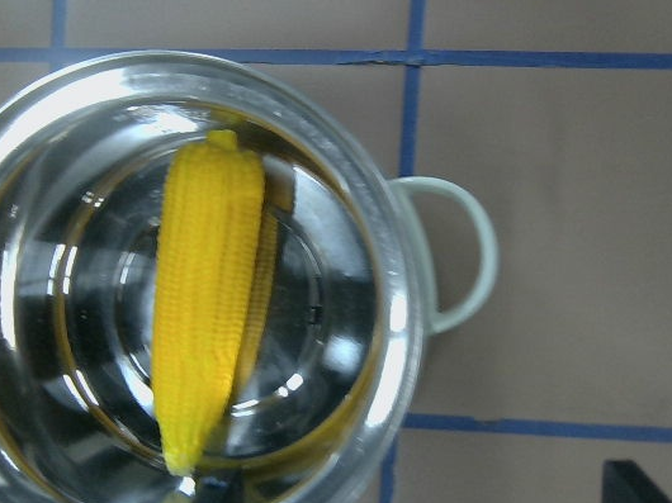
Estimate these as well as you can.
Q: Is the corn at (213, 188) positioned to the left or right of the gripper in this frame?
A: Pretty sure it's left.
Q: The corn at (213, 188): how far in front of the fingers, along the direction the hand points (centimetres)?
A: 14.5 cm along the approach axis.
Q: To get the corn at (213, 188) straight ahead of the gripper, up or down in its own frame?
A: It's up.
